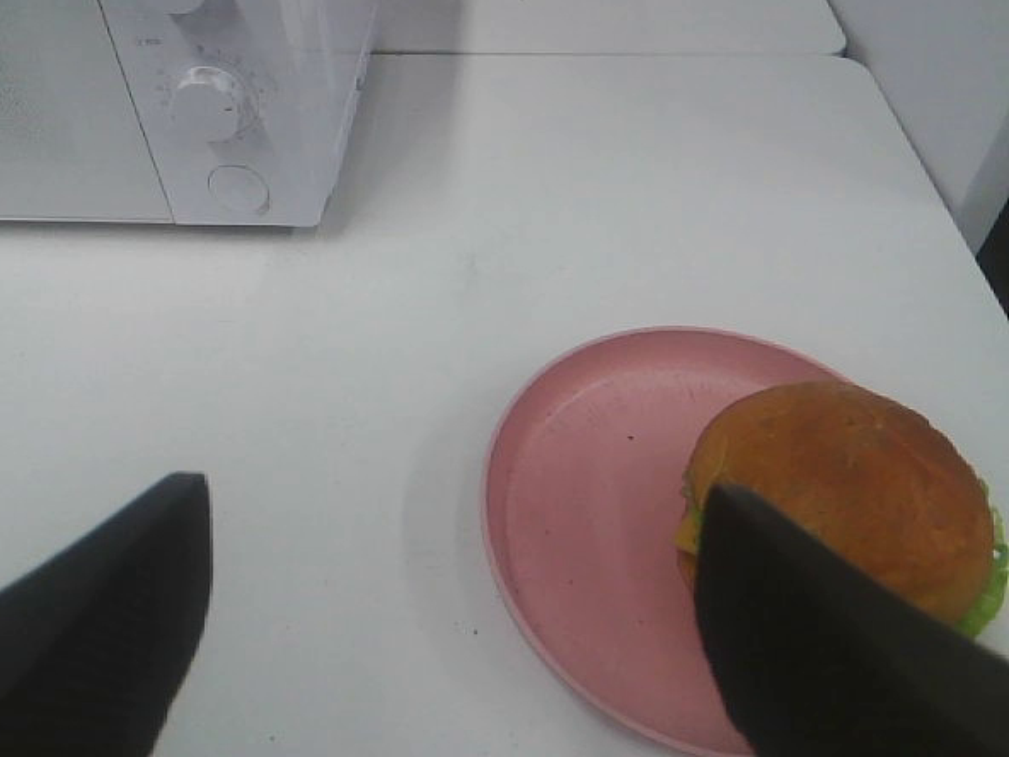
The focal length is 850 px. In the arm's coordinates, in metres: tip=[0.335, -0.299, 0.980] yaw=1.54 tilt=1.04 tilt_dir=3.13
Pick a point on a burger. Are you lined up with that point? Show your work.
Burger: pixel (846, 493)
Going straight down, the gripper lands: below the image
Gap right in the image ~ 0.129 m
Gap up in the image ~ 0.084 m
Image right, in the arm's axes = (cos(yaw), sin(yaw)) = (cos(1.54), sin(1.54)) = (0.031, 1.000)
Image up, in the arm's axes = (-sin(yaw), cos(yaw)) = (-1.000, 0.031)
Move = gap right * image right + gap up * image up = 0.129 * (0.031, 1.000) + 0.084 * (-1.000, 0.031) = (-0.080, 0.132) m
Goal = tip + move = (0.335, -0.299) + (-0.080, 0.132) = (0.255, -0.167) m
Length of the move = sqrt((-0.080)**2 + 0.132**2) = 0.154 m
Lined up (within 0.02 m)? 0.154 >= 0.02, so no
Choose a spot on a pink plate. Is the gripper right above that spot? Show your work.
Pink plate: pixel (599, 500)
Going straight down, the gripper lands: below the image
Gap right in the image ~ 0.063 m
Gap up in the image ~ 0.134 m
Image right, in the arm's axes = (cos(yaw), sin(yaw)) = (cos(1.54), sin(1.54)) = (0.031, 1.000)
Image up, in the arm's axes = (-sin(yaw), cos(yaw)) = (-1.000, 0.031)
Move = gap right * image right + gap up * image up = 0.063 * (0.031, 1.000) + 0.134 * (-1.000, 0.031) = (-0.132, 0.067) m
Goal = tip + move = (0.335, -0.299) + (-0.132, 0.067) = (0.203, -0.232) m
Length of the move = sqrt((-0.132)**2 + 0.067**2) = 0.148 m
Lined up (within 0.02 m)? 0.148 >= 0.02, so no
